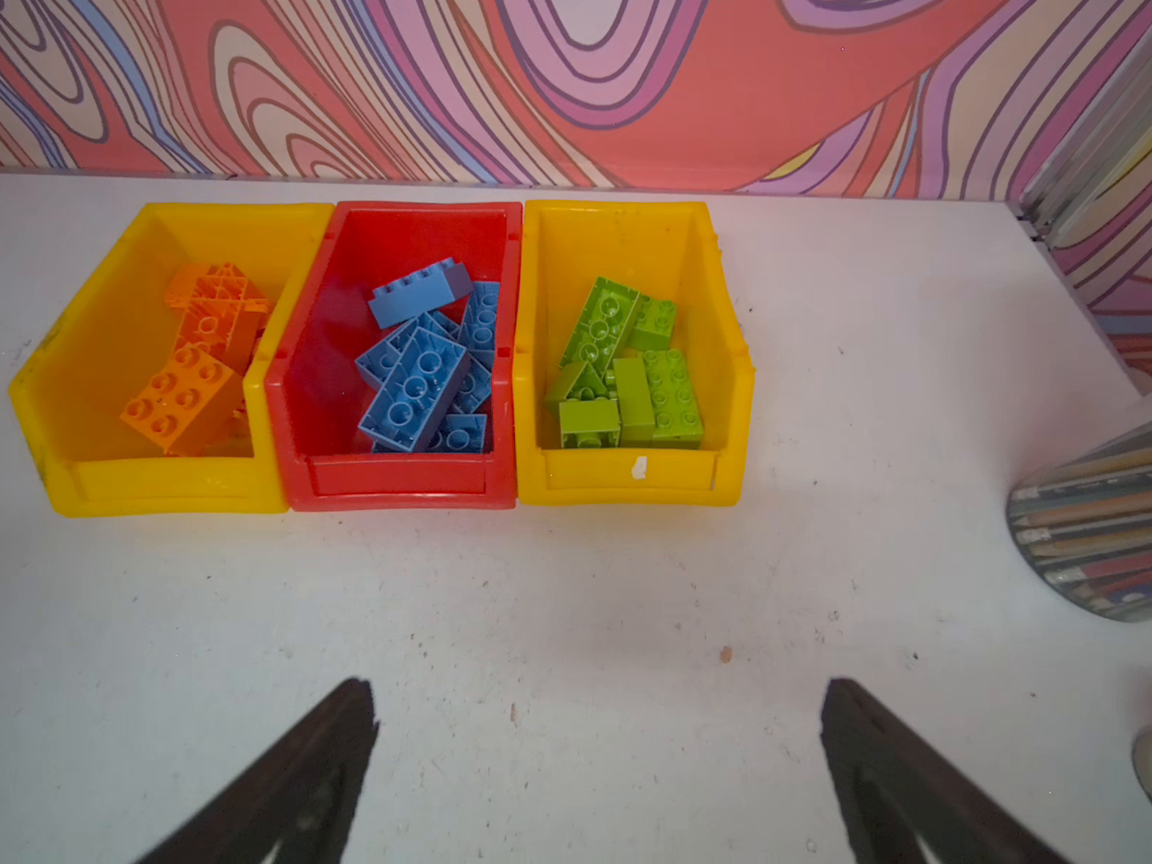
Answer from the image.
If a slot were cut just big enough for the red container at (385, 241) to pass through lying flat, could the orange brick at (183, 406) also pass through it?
yes
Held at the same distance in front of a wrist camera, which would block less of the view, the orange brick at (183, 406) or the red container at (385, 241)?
the orange brick
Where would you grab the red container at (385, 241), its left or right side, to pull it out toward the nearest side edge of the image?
left
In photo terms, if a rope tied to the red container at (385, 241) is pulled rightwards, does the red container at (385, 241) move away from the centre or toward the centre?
toward the centre
